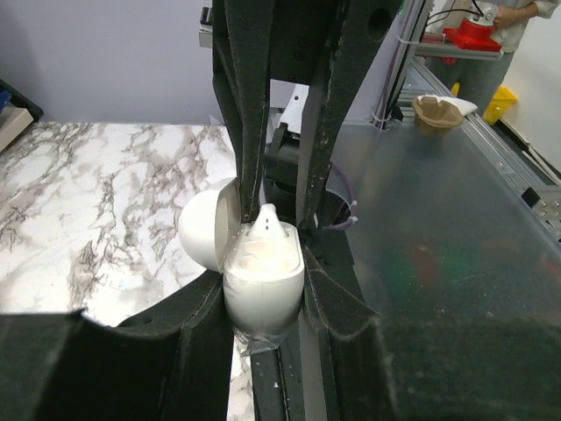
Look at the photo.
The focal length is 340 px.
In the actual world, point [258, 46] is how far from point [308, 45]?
0.043m
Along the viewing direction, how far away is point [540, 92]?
2.143m
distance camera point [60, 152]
0.588m
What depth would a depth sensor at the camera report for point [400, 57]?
0.664m
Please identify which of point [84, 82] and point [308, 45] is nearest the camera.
point [308, 45]
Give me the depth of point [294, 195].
0.490m
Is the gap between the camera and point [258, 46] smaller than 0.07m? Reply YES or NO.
NO
